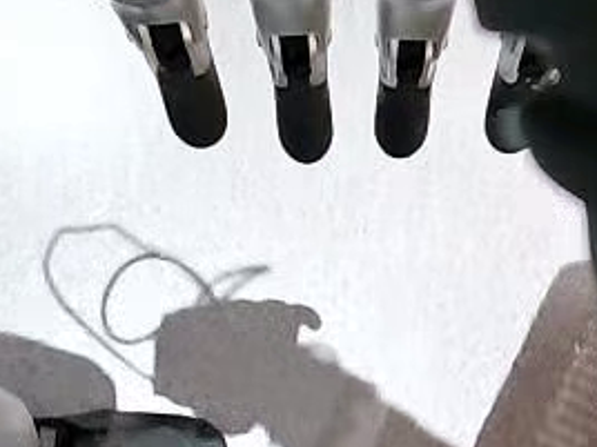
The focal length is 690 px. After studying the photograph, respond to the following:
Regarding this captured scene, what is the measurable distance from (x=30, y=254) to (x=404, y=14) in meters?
0.43

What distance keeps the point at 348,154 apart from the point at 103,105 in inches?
7.66

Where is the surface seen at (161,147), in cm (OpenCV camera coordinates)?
(-10.6, -5.7, 56.1)

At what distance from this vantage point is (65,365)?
1.658 feet

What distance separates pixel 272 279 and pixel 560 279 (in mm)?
243

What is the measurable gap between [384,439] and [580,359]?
18.1 cm

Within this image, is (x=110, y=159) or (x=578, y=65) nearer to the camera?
(x=578, y=65)

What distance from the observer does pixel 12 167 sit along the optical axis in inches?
21.11

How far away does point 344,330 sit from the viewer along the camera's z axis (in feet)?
1.78

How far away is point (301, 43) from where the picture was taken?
173mm

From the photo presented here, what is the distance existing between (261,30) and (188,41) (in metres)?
0.03

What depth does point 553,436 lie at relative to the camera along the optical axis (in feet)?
1.77

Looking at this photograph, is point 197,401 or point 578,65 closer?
point 578,65

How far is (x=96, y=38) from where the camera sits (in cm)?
57.6

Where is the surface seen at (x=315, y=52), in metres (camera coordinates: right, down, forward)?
(0.004, -0.040, 0.177)

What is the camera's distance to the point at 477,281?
0.57 meters

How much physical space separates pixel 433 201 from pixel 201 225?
0.19 metres

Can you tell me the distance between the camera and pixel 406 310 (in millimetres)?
553

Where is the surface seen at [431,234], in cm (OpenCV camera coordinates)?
(10.9, 1.0, 57.4)

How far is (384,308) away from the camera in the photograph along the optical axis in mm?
551
